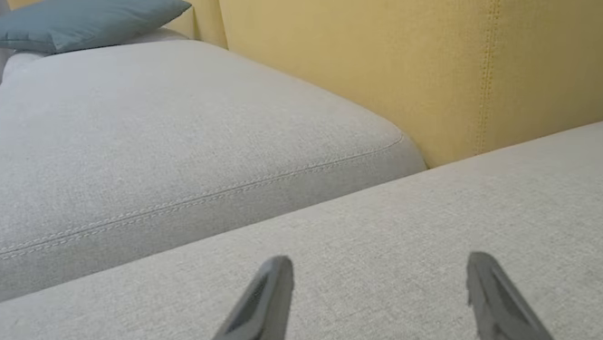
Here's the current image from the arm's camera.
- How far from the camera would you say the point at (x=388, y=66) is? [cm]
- Around 67.1 cm.
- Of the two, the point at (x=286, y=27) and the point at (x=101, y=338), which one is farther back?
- The point at (x=286, y=27).
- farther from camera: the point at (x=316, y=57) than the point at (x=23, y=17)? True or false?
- False.
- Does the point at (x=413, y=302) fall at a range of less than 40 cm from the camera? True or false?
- True.
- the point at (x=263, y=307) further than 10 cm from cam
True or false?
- False.
